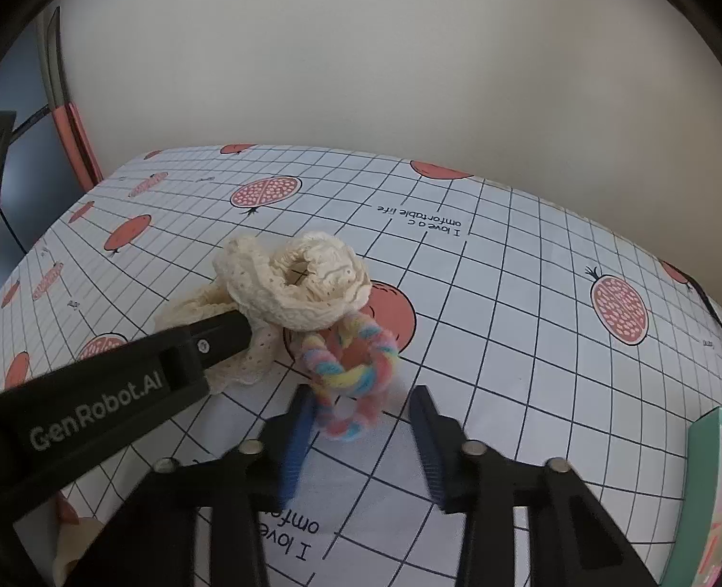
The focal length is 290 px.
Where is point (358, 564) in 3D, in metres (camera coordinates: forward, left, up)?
(0.078, 0.001, -0.105)

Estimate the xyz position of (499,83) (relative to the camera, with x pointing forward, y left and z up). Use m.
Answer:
(0.243, -0.156, 0.241)

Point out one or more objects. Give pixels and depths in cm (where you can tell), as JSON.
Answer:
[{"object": "cream wall", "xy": [401, 64], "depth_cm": 27.8}, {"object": "pastel rainbow fuzzy hair tie", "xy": [348, 374]}, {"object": "mint-green box", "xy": [707, 498]}]

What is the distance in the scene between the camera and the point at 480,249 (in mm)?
193

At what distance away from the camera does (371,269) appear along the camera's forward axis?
0.182m

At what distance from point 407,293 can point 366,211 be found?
0.089 metres

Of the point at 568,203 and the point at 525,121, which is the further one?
the point at 568,203

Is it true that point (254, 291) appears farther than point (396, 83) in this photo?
No

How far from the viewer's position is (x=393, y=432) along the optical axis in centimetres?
11.7

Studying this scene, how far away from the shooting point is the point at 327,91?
1.131ft

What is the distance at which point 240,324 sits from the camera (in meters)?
0.116

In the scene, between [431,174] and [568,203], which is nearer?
[431,174]

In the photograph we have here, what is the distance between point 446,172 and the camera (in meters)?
0.270

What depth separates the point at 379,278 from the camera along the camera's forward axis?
17.7cm

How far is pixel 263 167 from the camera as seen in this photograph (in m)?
0.303

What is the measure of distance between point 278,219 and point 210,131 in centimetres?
45.1

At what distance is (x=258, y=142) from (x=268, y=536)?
0.550 meters

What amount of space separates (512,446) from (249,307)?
0.435ft
